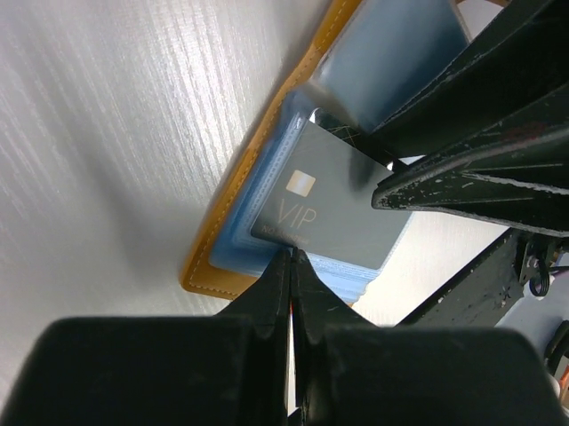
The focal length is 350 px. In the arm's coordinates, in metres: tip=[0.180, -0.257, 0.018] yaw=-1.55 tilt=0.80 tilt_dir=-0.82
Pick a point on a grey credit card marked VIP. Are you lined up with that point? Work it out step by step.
Grey credit card marked VIP: pixel (316, 210)
Spot straight below the gripper: (279, 250)
Offset right in the picture ~ 0.010 m
Offset up in the picture ~ 0.020 m
Picture right, in the arm's axes = (cos(yaw), sin(yaw)) = (cos(-1.55), sin(-1.55)) = (0.021, -1.000)
Picture up, in the arm's axes = (-sin(yaw), cos(yaw)) = (1.000, 0.021)
Move = offset right * picture right + offset up * picture up = 0.010 * (0.021, -1.000) + 0.020 * (1.000, 0.021) = (0.020, -0.010) m
Target = tip + move = (0.180, -0.257) + (0.020, -0.010) = (0.200, -0.267) m
Length of the move = sqrt(0.020**2 + (-0.010)**2) = 0.022 m
Lined up (within 0.02 m)? 0.022 >= 0.02, so no
